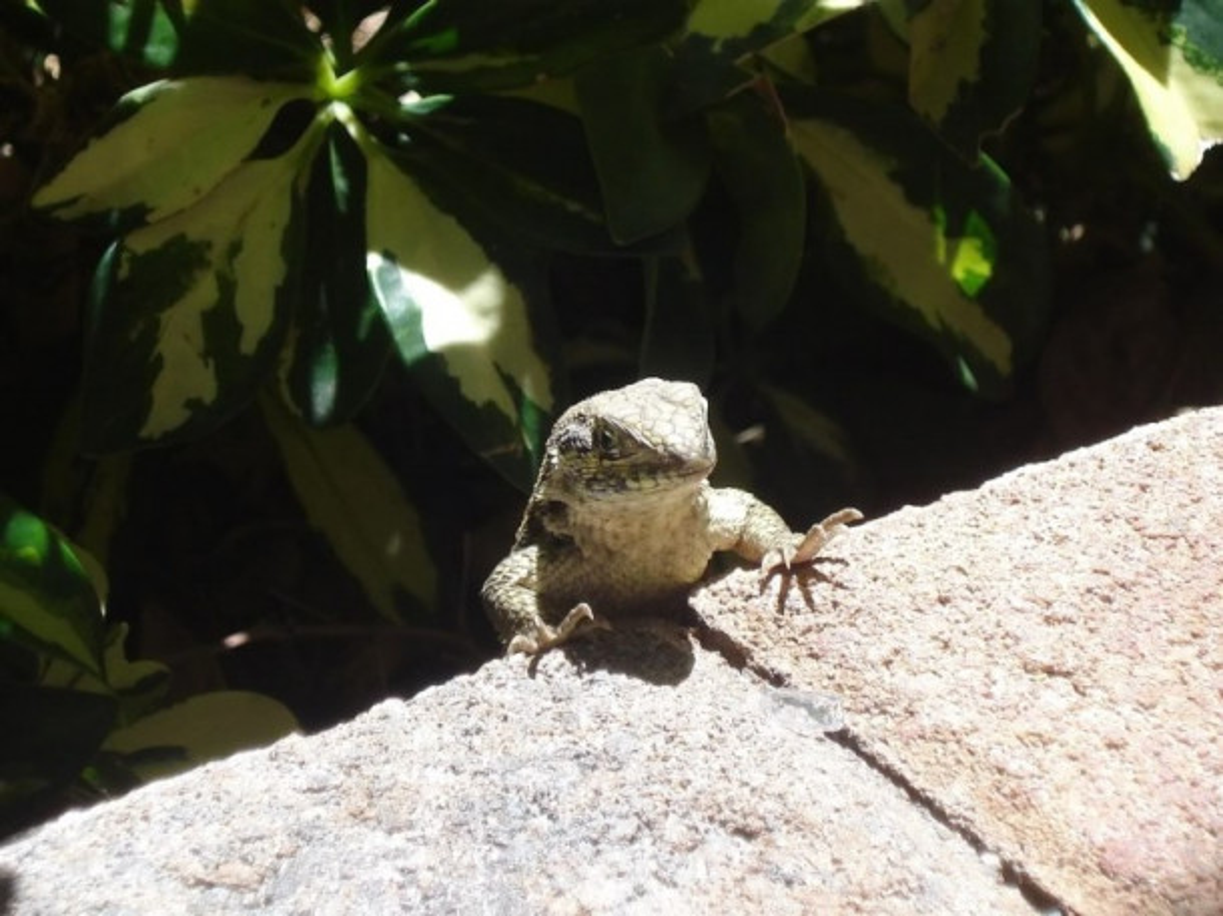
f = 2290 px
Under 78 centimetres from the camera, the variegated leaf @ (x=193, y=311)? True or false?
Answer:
True.
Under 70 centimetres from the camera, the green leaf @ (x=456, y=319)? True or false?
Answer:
True.
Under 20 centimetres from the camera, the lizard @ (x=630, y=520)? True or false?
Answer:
False.
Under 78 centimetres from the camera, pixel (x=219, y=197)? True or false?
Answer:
True.
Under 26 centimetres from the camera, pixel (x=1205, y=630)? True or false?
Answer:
False.
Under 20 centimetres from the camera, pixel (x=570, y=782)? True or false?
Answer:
False.
